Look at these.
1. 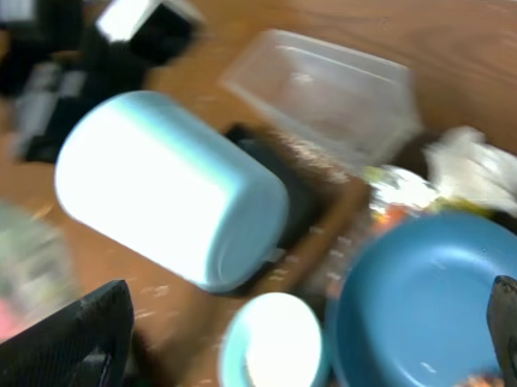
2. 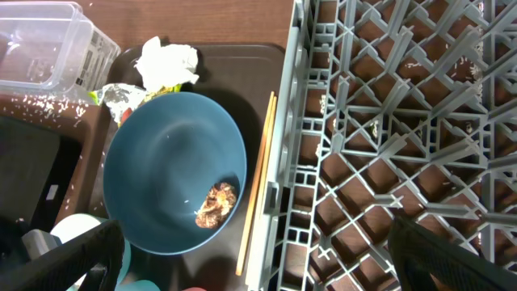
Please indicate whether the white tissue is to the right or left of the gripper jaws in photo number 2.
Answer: left
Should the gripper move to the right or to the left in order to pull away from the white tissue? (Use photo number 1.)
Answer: left
